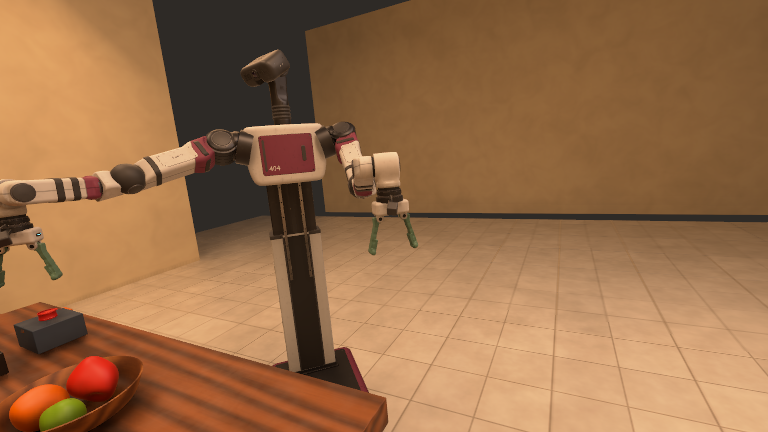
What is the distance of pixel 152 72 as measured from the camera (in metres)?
3.954

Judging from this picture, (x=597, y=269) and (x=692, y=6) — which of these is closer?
(x=597, y=269)

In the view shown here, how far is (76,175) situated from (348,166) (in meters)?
3.593

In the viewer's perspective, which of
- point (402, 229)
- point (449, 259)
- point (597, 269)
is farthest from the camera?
point (402, 229)

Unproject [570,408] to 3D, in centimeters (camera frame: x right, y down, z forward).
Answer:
(82.0, 84.6, 154.3)

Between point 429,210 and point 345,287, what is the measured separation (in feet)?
11.648

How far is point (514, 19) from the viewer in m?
5.214

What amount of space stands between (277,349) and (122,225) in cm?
266.2

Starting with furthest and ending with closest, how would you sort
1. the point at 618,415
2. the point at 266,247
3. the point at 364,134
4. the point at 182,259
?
1. the point at 364,134
2. the point at 266,247
3. the point at 182,259
4. the point at 618,415

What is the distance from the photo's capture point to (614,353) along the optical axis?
190.1 cm

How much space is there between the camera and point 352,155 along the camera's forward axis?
1174mm

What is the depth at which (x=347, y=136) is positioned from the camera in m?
1.254

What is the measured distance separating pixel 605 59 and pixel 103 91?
6074 mm

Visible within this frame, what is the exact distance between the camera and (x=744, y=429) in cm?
136.5

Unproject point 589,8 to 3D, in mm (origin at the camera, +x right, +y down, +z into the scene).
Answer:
(2804, -2831, 4787)

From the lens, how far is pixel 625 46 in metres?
4.695

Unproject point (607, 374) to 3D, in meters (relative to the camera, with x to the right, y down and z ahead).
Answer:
(1.108, 0.786, 1.740)

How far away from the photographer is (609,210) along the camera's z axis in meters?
5.152

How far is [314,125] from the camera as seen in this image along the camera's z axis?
49.31 inches

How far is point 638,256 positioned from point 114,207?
5.235 meters

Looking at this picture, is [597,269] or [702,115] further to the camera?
[702,115]

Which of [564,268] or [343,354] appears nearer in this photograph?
[343,354]

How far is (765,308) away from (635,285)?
0.682 meters
